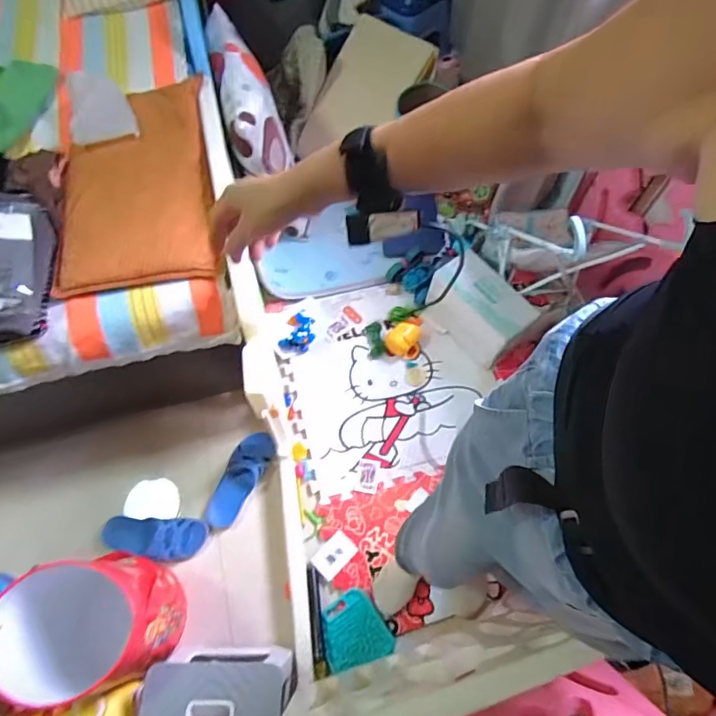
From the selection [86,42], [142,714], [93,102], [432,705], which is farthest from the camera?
[86,42]

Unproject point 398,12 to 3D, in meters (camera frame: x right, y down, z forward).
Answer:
(0.156, -1.329, 1.853)

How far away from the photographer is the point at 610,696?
84.4 centimetres

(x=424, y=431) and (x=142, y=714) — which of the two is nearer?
(x=142, y=714)

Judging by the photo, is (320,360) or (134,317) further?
(320,360)

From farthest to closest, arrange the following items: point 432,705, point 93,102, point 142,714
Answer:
point 93,102 → point 142,714 → point 432,705

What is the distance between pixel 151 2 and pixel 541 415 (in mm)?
1558

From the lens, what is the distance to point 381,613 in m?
1.17

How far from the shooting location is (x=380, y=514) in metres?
1.27

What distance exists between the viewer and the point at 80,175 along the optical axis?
3.371ft

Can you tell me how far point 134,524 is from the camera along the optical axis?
125.2cm

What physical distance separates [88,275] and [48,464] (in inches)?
29.04

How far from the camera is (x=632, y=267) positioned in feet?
4.43

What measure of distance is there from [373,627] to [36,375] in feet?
3.07

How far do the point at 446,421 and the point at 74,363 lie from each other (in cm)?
93.4

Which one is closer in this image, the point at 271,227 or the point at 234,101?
the point at 271,227

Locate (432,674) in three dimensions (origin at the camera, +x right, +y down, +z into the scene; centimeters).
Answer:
(12.5, 52.9, 80.6)

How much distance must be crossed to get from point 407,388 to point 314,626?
26.09 inches

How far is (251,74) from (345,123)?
1.340ft

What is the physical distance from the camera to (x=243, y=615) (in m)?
1.21

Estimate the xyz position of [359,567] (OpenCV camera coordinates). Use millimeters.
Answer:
(3, 528, 1218)

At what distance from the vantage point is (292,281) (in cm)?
156.8

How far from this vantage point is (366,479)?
4.280 feet
